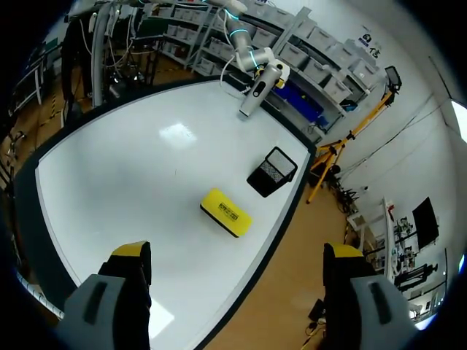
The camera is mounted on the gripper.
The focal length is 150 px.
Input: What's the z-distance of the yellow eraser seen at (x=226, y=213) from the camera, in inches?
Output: Roughly 12.0 in from the viewpoint.
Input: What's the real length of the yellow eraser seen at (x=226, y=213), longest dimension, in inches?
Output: Around 4.4 in long.
